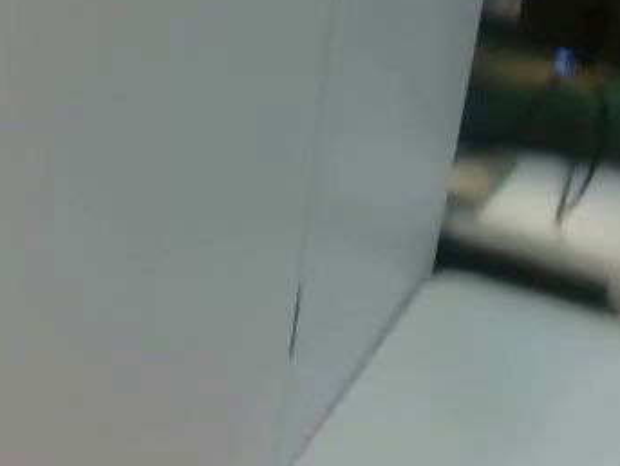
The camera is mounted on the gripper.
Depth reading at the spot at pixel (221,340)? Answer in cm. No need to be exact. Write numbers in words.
Fifty-four centimetres.
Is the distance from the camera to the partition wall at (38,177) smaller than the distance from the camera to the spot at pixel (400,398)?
Yes.
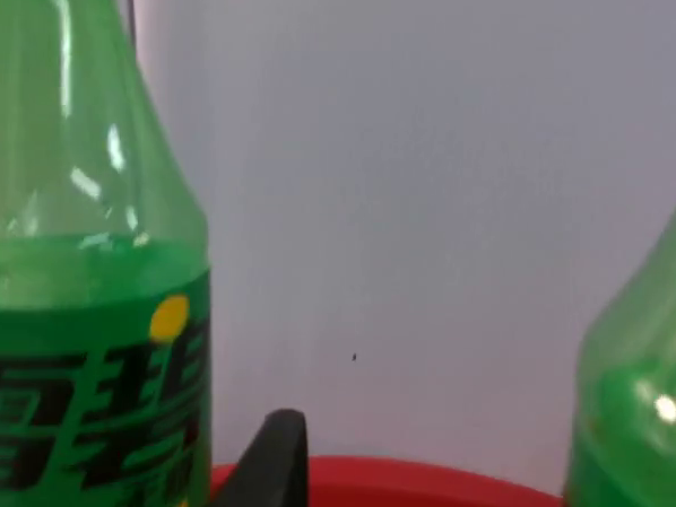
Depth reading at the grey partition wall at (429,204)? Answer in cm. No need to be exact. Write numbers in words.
Twenty-nine centimetres.
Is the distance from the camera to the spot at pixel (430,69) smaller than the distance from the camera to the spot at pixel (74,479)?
No.
